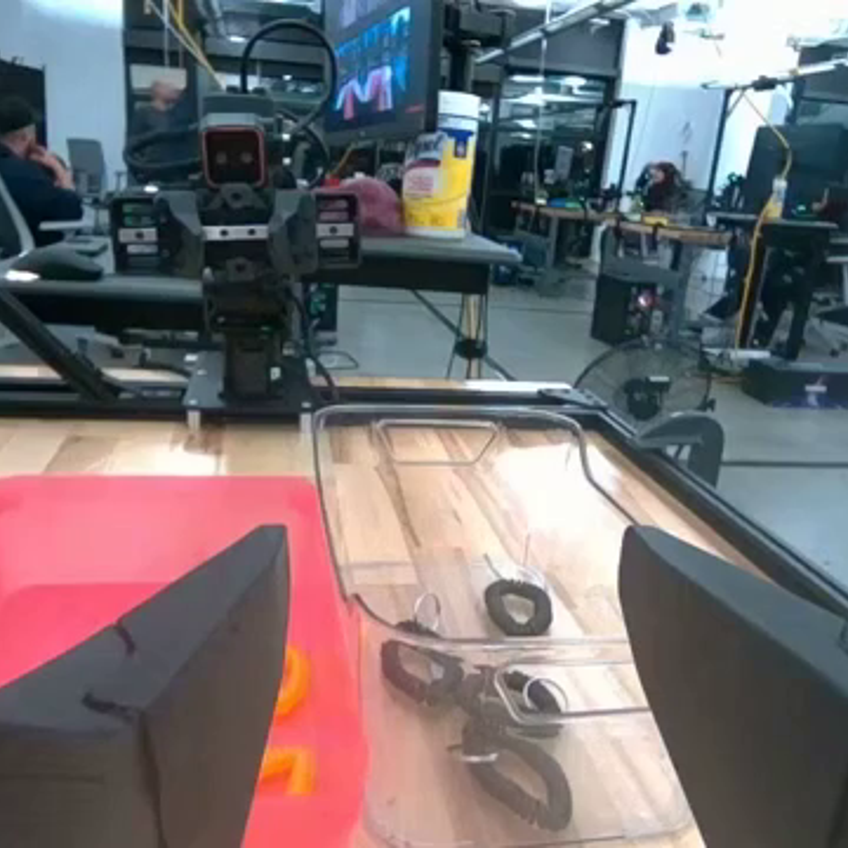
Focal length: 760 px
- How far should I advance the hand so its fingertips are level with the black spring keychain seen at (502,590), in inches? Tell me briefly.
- Roughly 12.6 in ahead of the tips.
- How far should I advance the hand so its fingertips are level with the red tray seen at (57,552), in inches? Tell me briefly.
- Looks like 11.6 in.
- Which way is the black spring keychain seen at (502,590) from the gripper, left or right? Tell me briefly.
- Right.
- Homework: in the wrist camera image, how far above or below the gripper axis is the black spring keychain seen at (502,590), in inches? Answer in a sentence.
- Offset is 8.3 in down.
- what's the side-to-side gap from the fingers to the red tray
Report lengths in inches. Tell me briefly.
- Just about 8.0 in left.
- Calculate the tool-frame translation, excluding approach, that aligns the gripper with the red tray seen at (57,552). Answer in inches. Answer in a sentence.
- You'd move 8.0 in left and 6.6 in down.
